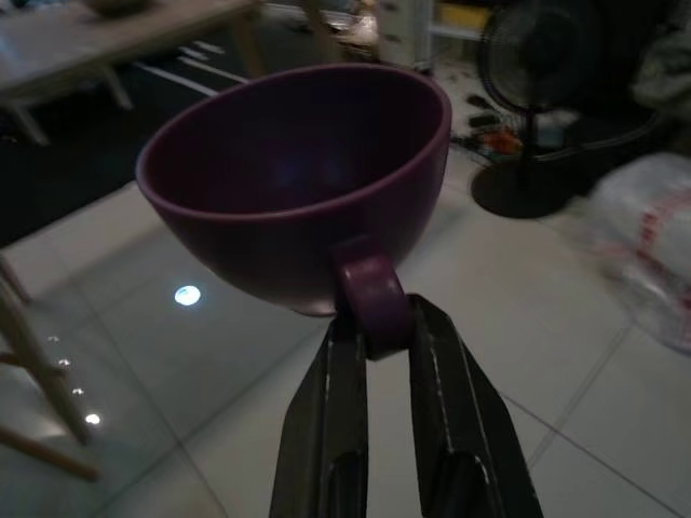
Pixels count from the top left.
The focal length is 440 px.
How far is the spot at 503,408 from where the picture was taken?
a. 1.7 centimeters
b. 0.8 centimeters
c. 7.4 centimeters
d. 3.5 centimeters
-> c.
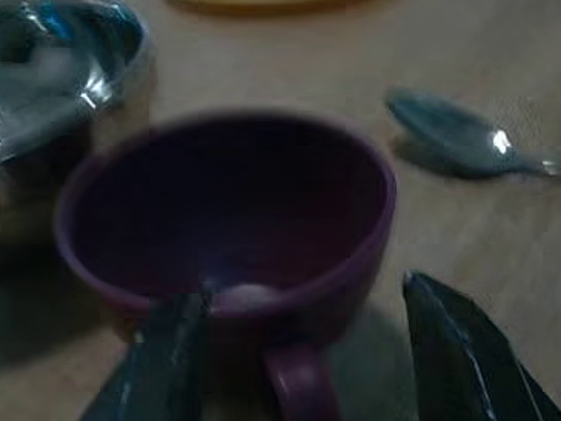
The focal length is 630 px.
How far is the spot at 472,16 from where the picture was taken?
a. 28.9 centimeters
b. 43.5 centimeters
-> b.
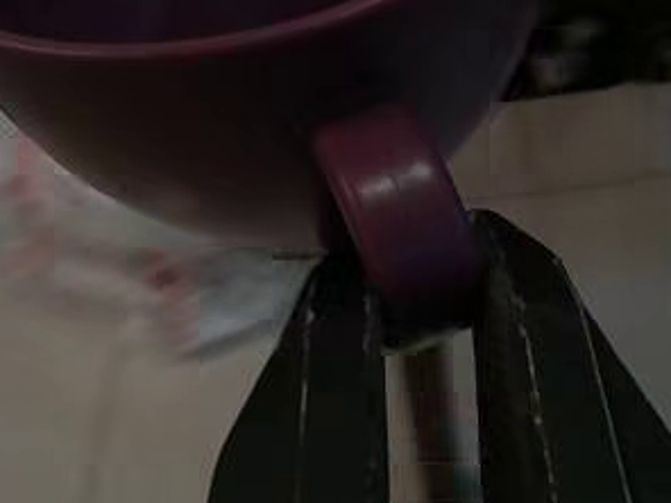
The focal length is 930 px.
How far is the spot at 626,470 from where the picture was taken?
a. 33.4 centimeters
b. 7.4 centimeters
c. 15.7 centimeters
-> b.
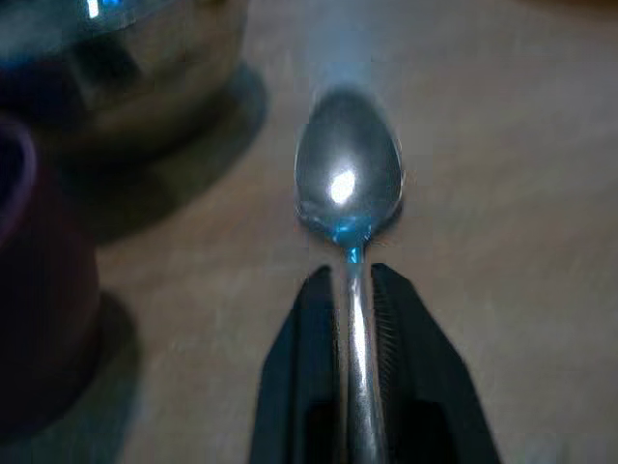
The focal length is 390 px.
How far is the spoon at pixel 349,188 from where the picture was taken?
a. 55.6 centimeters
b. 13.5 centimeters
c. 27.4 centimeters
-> b.
